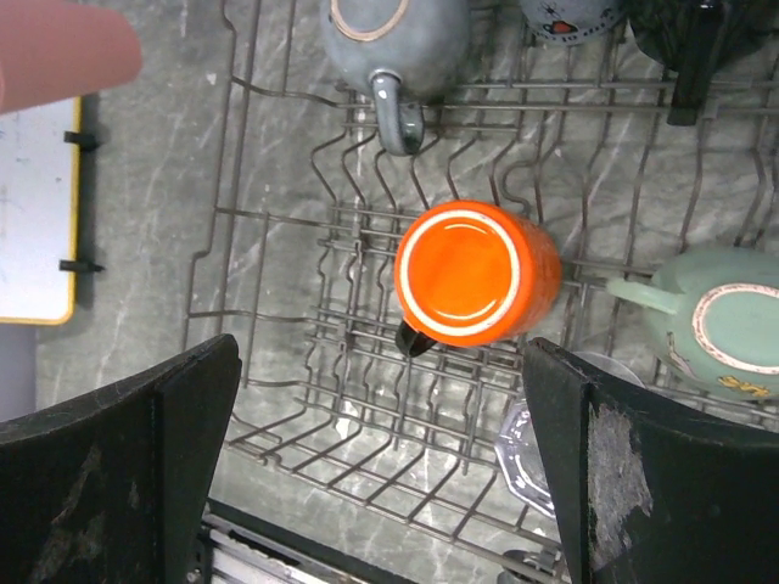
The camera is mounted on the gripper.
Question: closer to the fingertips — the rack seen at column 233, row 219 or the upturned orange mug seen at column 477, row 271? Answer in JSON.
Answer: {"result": "upturned orange mug"}

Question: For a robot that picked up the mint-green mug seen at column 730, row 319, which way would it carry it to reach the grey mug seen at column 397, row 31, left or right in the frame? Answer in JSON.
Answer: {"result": "left"}

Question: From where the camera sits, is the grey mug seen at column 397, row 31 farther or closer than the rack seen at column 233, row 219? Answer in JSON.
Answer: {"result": "closer"}

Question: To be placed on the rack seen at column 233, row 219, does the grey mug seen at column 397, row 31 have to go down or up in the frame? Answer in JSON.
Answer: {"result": "down"}

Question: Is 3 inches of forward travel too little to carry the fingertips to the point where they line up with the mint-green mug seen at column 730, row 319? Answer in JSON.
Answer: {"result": false}

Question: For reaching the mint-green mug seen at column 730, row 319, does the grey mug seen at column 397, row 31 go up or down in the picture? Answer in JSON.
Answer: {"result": "down"}

